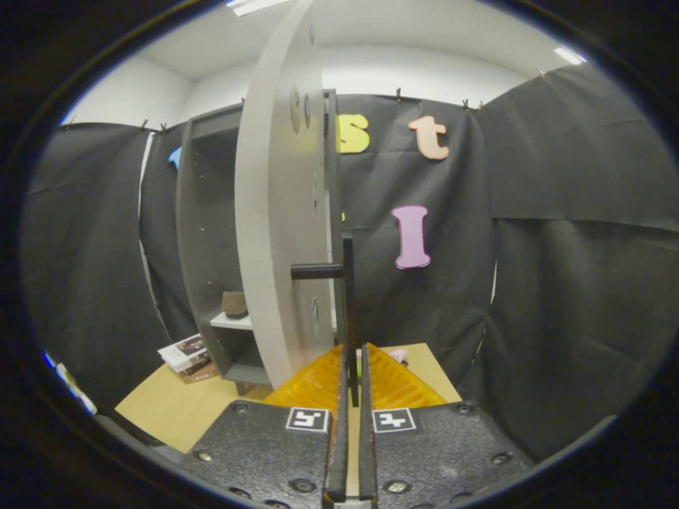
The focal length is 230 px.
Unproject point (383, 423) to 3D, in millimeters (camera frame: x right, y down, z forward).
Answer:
(13, 59, 52)

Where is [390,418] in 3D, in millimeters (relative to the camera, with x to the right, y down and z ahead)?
(15, 59, 53)

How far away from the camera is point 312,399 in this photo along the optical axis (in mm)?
75

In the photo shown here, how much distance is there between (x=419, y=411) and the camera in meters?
0.055

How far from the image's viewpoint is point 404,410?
57 millimetres

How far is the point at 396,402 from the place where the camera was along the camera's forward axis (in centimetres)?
6.9

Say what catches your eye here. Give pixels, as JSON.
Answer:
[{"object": "shoe cabinet door", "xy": [281, 211]}, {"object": "dark shoe", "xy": [235, 303]}, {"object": "table", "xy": [177, 406]}]

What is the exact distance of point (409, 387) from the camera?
0.079 m

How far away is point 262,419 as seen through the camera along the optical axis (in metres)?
0.053

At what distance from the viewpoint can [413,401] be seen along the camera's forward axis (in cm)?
6.8

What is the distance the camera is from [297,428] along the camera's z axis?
50 mm
